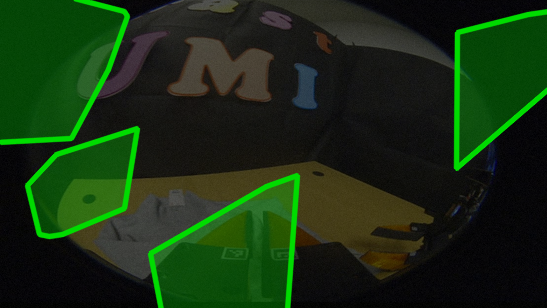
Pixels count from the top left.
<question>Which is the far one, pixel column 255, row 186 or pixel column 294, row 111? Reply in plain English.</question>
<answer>Seen from the camera, of pixel column 255, row 186 and pixel column 294, row 111 the further one is pixel column 294, row 111.</answer>
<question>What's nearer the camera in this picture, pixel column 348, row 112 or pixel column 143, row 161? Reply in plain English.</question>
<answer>Of pixel column 348, row 112 and pixel column 143, row 161, the one in front from the camera's view is pixel column 143, row 161.</answer>
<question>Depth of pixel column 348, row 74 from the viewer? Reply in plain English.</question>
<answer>The estimated depth of pixel column 348, row 74 from the camera is 82.0 centimetres.</answer>
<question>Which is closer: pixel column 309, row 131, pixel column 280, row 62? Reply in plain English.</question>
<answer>Of the two, pixel column 309, row 131 and pixel column 280, row 62, the one nearest the camera is pixel column 280, row 62.</answer>
